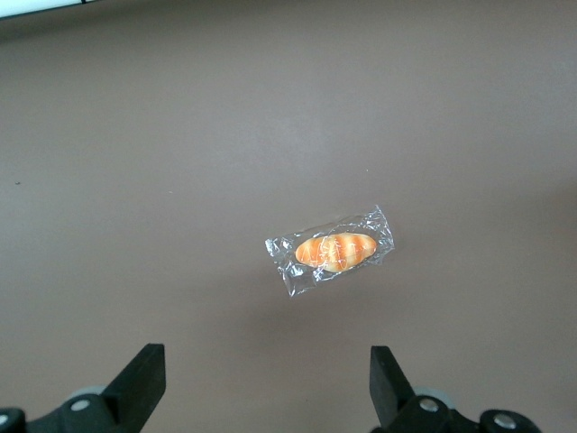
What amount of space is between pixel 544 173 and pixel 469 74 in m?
0.208

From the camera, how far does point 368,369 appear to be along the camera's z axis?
61.2 centimetres

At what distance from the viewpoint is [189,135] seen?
58.1cm

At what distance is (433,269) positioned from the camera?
1.970ft

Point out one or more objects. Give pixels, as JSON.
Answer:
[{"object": "clear-wrapped orange bread roll", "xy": [334, 251]}]

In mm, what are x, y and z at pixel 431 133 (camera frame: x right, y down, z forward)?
(232, -144, 575)

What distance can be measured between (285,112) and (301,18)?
0.151m

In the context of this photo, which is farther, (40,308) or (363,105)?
(40,308)

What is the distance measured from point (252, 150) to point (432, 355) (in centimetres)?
47.3

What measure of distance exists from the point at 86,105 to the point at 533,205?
768 mm

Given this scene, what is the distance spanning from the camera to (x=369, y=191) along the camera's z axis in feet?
1.924

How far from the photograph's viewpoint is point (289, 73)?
1.871ft

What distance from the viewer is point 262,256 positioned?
0.600m

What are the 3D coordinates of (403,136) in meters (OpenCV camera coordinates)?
(0.186, -0.140, 0.577)

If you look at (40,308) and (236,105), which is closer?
(236,105)

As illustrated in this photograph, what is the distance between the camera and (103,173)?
59.0 centimetres

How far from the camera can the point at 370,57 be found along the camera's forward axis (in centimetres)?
56.6
